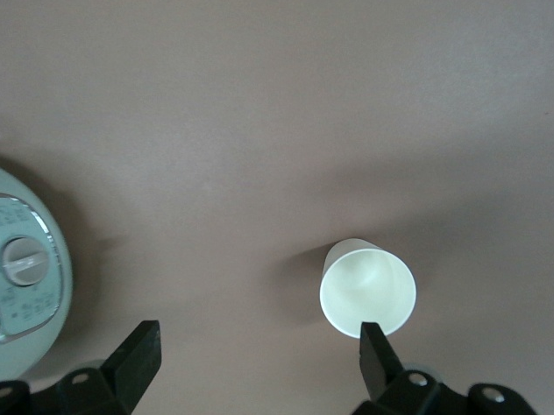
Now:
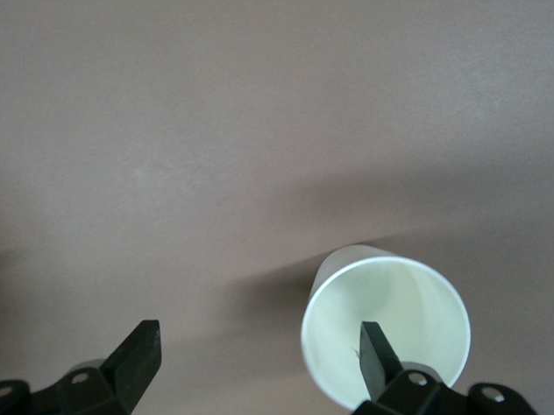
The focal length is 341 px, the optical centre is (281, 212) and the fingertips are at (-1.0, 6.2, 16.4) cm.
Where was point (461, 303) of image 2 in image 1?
[415, 287]
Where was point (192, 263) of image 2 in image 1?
[242, 248]
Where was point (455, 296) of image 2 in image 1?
[413, 282]
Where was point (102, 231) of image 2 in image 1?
[181, 225]
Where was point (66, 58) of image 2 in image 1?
[158, 106]
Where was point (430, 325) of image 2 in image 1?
[395, 293]
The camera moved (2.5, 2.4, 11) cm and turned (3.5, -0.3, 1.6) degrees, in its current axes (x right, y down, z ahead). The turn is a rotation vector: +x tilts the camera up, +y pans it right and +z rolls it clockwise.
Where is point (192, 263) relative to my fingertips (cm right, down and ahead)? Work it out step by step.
Match in image 1: (242, 248)
Lens distortion: small
Without the rotation = (242, 248) rotated by (-3.5, 0.3, -1.6) degrees = (245, 270)
Shift in x = 245 - 192 = 53 px
Pixels from centre = 245 - 281 = -36 px
Depth = (focal length * move right - pixels from centre * move ahead) / shift = (341 * 2.5 - (-36) * 11) / 53 = (852.5 - (-396)) / 53 = 1248.5 / 53 = 23.6 cm
Right of the camera = (x - centre x) * depth / focal length = (192 - 281) * 23.6 / 341 = -6.2 cm
Down from the camera = (y - centre y) * depth / focal length = (263 - 212) * 23.6 / 341 = 3.5 cm
Offset = (right, down, depth) - fingertips = (-6.2, 3.5, 23.6) - (-1.0, 6.2, 16.4) = (-5.2, -2.7, 7.2) cm
If I closed now, would that point be between the fingertips? no
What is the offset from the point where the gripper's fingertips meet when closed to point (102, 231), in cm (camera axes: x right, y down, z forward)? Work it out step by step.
Match in image 1: (181, 225)
Lens distortion: small
Without the rotation = (181, 225) rotated by (-3.5, 0.3, -1.6) degrees = (183, 249)
Shift in x = 183 - 102 = 81 px
Pixels from centre = 183 - 281 = -98 px
Depth = (focal length * move right - pixels from centre * move ahead) / shift = (341 * 2.5 - (-98) * 11) / 81 = (852.5 - (-1078)) / 81 = 1930.5 / 81 = 23.8 cm
Right of the camera = (x - centre x) * depth / focal length = (102 - 281) * 23.8 / 341 = -12.5 cm
Down from the camera = (y - centre y) * depth / focal length = (231 - 212) * 23.8 / 341 = 1.3 cm
Offset = (right, down, depth) - fingertips = (-12.5, 1.3, 23.8) - (-1.0, 6.2, 16.4) = (-11.5, -4.9, 7.4) cm
If I closed now, would that point be between the fingertips? no
